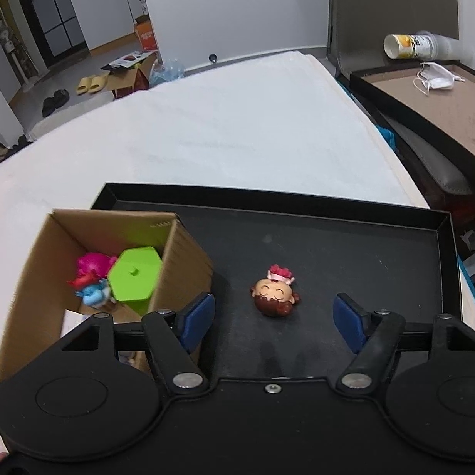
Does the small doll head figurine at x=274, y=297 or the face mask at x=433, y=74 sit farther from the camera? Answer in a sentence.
Ranking the small doll head figurine at x=274, y=297 and the face mask at x=433, y=74 by depth, the farther comes out as the face mask.

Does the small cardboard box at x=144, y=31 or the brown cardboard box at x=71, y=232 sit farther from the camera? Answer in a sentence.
Ranking the small cardboard box at x=144, y=31 and the brown cardboard box at x=71, y=232 by depth, the farther comes out as the small cardboard box.

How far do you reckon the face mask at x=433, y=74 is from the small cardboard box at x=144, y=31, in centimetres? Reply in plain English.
Straight-line distance, the face mask at x=433, y=74 to the small cardboard box at x=144, y=31: 178.1 cm.

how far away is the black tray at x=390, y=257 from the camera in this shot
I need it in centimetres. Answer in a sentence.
The black tray at x=390, y=257 is at a depth of 26.1 cm.

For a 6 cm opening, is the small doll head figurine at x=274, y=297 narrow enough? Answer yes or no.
yes

